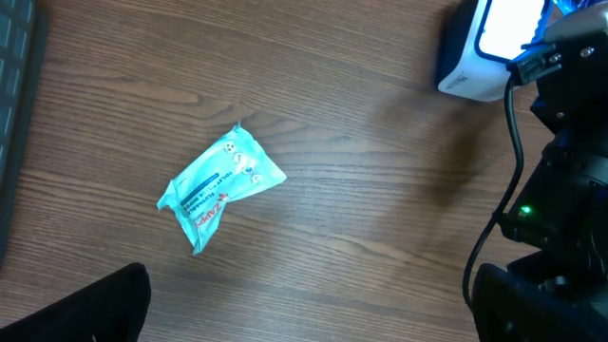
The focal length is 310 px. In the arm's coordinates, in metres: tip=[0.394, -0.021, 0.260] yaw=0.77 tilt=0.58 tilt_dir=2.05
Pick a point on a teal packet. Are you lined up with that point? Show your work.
Teal packet: at (233, 171)
Going straight down, the gripper lands at: (261, 223)
Error right in the image ≈ -0.032 m
Error up in the image ≈ 0.057 m
Image right, in the arm's axes = (cos(yaw), sin(yaw)) = (cos(0.77), sin(0.77)) = (0.718, 0.696)
Image up, in the arm's axes = (-sin(yaw), cos(yaw)) = (-0.696, 0.718)
Move = error right × image right + error up × image up = -0.032 × (0.718, 0.696) + 0.057 × (-0.696, 0.718) = (-0.063, 0.019) m
New position = tip + move = (0.394, -0.021) + (-0.063, 0.019) = (0.331, -0.002) m
Distance to move = √((-0.063)² + 0.019²) = 0.066 m
Lined up (within 0.02 m)? 0.066 ≥ 0.02, so no
